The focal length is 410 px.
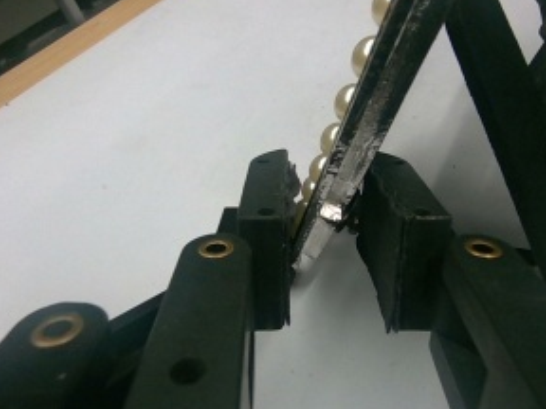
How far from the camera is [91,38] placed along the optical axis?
42.1cm

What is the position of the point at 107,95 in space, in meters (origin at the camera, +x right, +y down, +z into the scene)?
(-0.121, -0.080, 0.309)

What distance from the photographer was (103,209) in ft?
0.759

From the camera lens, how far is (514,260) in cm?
7.2

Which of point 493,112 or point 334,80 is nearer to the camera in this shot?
point 493,112

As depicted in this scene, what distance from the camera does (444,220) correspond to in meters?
0.080

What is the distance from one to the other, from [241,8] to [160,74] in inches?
4.20

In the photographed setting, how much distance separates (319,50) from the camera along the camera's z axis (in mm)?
296

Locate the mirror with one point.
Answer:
(393, 63)

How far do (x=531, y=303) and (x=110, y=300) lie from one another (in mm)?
175

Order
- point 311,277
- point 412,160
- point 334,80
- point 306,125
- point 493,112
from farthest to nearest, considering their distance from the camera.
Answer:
point 334,80 > point 306,125 > point 412,160 > point 311,277 > point 493,112

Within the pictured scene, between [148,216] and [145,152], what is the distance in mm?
54

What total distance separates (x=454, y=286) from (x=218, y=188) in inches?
6.54

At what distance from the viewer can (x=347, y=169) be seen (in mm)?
87

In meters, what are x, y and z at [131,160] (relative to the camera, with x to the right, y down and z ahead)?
(-0.085, -0.027, 0.255)

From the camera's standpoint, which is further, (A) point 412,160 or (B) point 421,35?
(A) point 412,160

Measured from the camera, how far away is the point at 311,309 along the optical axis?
0.169 m

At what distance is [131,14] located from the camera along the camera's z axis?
437 mm
